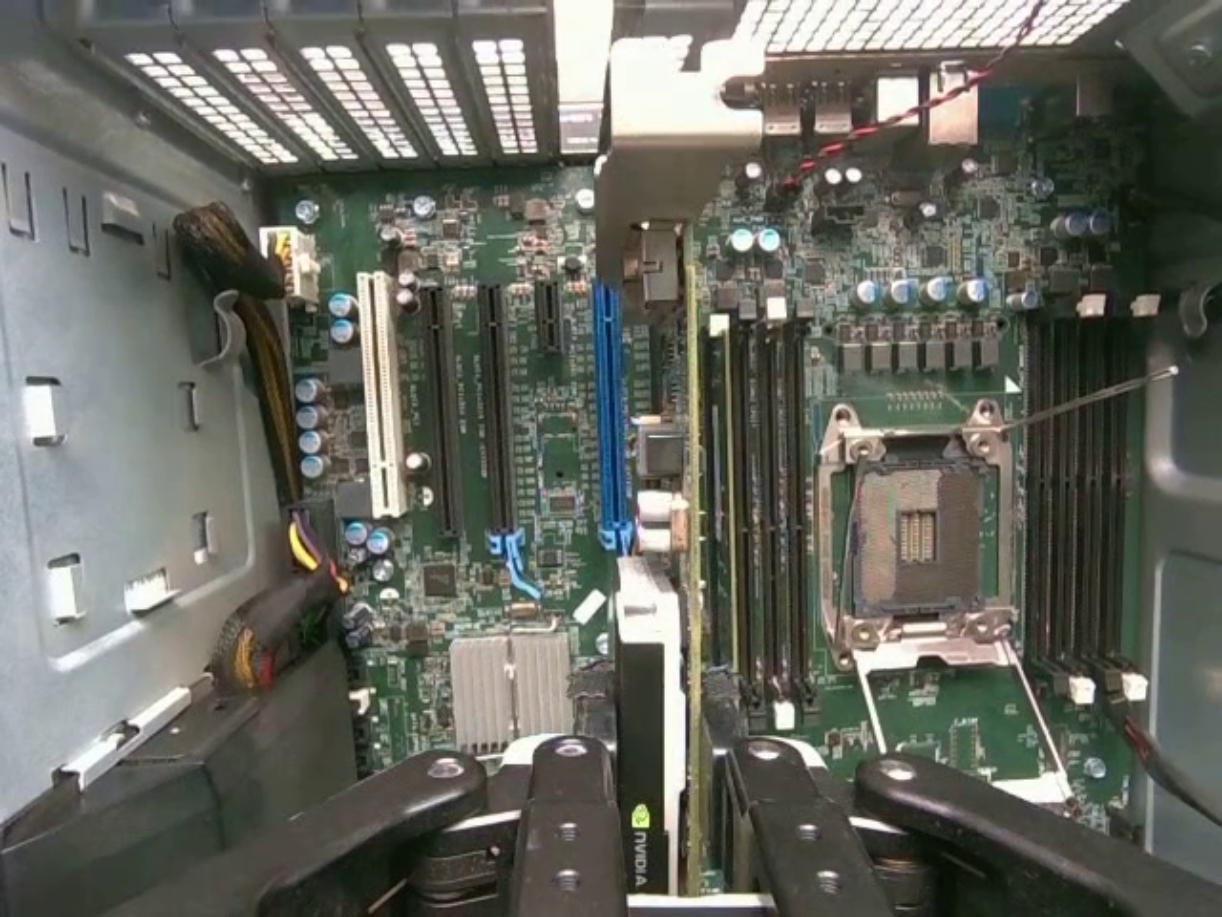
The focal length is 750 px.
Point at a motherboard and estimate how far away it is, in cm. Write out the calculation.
Position in the image: (902, 304)
Edges: (302, 467), (1137, 467)
Size in the image = 1137 - 302 = 835 px
Real size ≈ 31.8 cm
Distance from the camera = focal length · real size / size in the image = 750 · 31.8 / 835 = 28.6 cm
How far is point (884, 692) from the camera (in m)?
0.30
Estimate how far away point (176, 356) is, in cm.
21.1
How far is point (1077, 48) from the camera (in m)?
0.24
